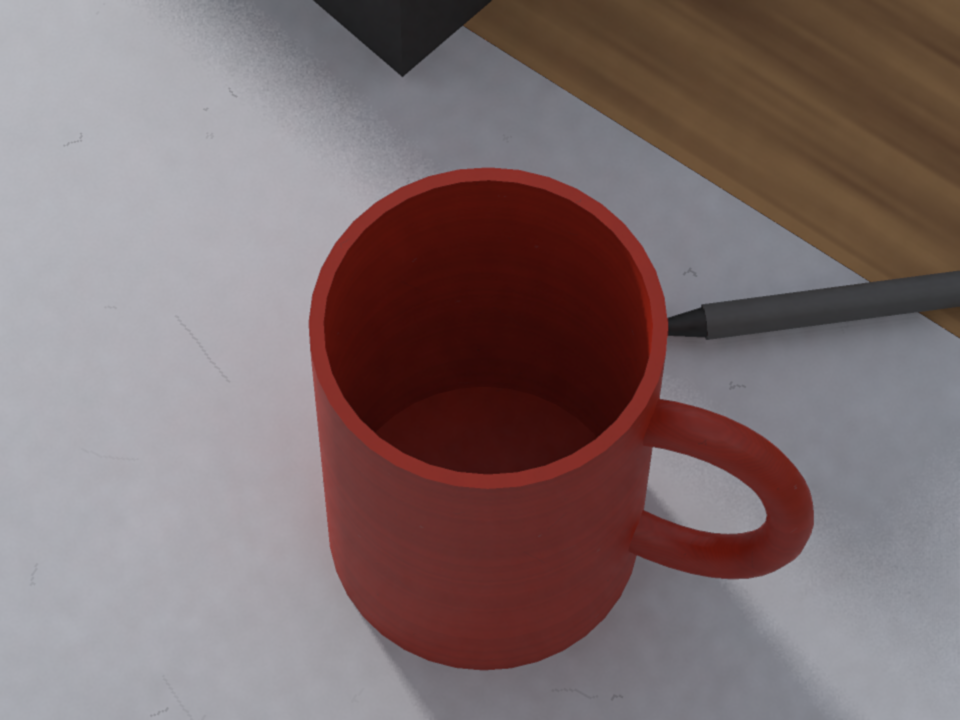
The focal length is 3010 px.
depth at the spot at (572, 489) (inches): 23
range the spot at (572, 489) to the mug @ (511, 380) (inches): 4
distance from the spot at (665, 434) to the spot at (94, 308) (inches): 7
